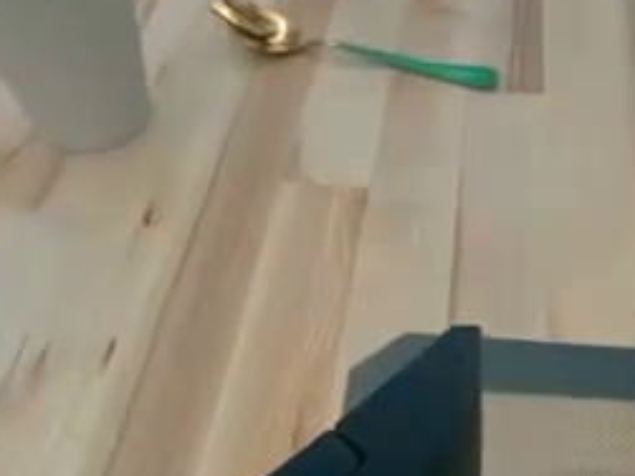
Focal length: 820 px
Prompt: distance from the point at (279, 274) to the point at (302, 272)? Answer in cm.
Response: 1.0 centimetres

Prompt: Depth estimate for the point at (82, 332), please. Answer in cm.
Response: 38.4 centimetres

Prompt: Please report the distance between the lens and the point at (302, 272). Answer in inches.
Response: 15.4 inches

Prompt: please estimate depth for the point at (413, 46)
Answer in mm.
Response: 501 millimetres

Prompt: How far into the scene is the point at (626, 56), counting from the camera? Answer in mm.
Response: 474 millimetres

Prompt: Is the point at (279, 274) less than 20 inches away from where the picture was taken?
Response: Yes

